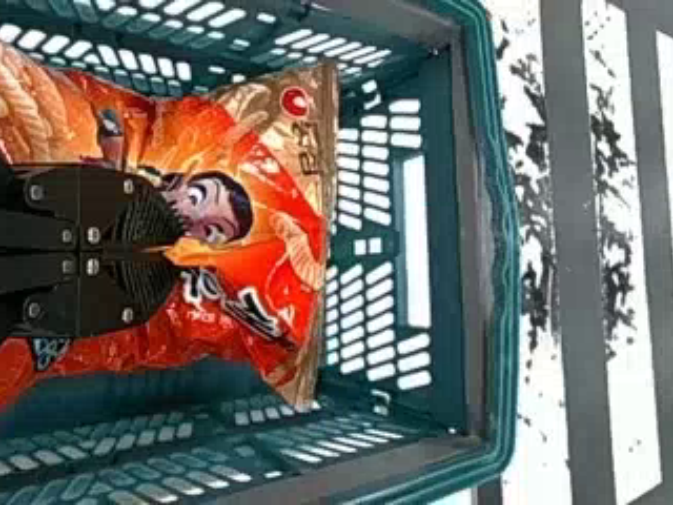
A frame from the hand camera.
The camera's distance to the spot at pixel 623,457 comes out to 2.00 metres.
The camera's distance to the spot at pixel 585,32 comes out to 2.04 metres.
The camera's distance to the spot at pixel 644,291 comes out to 2.20 metres.
The camera's distance to the spot at pixel 602,426 comes out to 1.93 metres.
